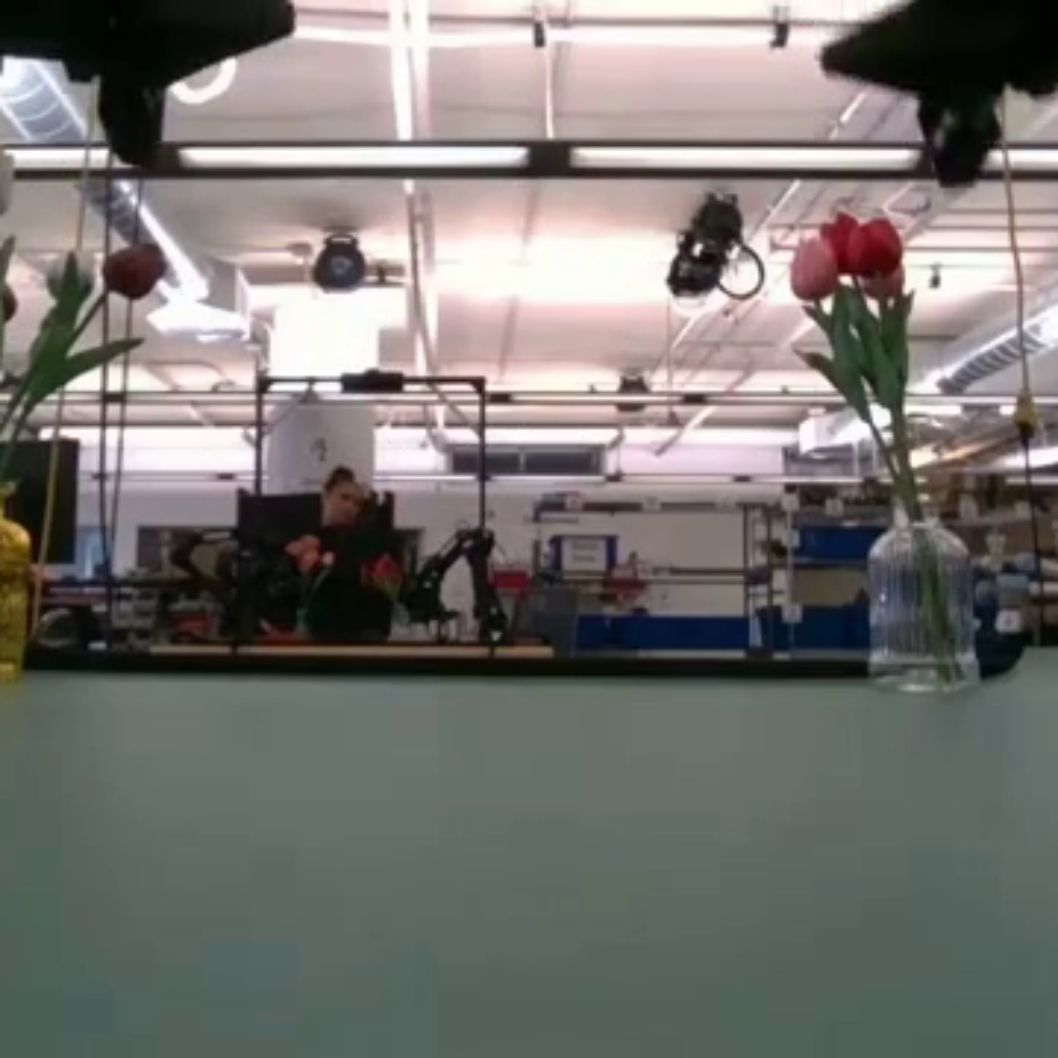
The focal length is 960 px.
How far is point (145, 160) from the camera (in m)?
0.522
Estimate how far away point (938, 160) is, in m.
0.516
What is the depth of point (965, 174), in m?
0.498
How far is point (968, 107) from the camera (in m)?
0.448
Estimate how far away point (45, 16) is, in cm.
42.0
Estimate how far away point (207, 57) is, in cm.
45.7
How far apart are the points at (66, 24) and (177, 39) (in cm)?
5.0
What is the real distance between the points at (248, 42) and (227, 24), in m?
0.017
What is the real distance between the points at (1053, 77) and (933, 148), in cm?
8.0
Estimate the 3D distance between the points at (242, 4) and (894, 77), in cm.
30.2
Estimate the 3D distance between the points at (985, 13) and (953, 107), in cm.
4.3
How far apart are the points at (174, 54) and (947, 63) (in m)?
0.351
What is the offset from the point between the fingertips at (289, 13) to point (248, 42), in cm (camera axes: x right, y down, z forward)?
-2.0, 1.3, 0.2
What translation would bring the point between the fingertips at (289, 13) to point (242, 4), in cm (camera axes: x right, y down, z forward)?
-2.0, 0.3, -1.3
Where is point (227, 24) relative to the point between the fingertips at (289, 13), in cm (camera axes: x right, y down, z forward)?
-2.6, 1.3, -1.4
